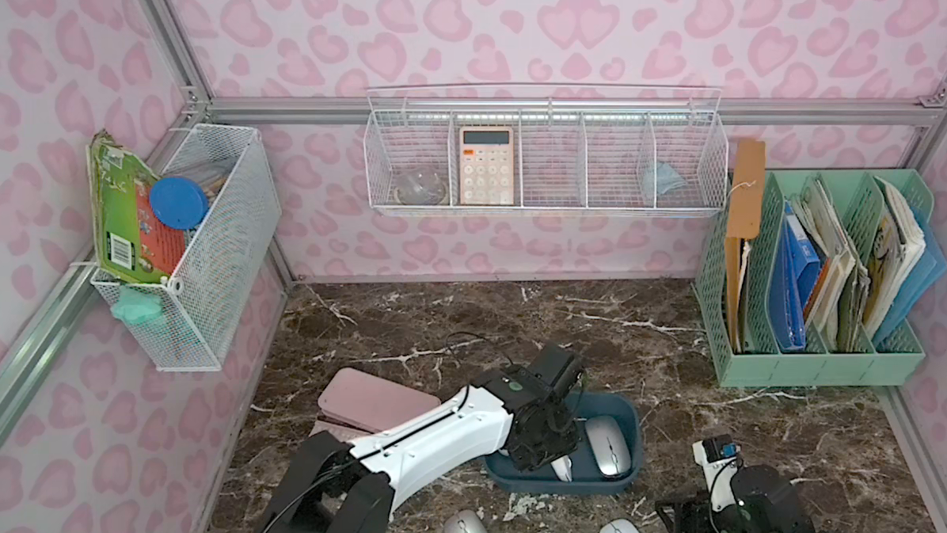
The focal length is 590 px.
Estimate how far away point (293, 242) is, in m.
1.202
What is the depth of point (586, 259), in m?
1.241
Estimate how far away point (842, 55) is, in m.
0.928
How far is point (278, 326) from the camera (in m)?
1.189
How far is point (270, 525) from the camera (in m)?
0.495
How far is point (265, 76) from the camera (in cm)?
94.2
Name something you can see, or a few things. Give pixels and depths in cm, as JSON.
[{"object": "white wire basket", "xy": [188, 319], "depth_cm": 74.0}, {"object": "pink calculator in basket", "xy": [487, 166], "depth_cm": 96.1}, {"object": "blue round lid", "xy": [179, 203], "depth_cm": 76.2}, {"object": "white wire shelf basket", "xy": [469, 150], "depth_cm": 96.0}, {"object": "brown folder", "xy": [745, 222], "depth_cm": 83.5}, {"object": "green file organizer", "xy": [809, 278], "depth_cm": 96.3}]
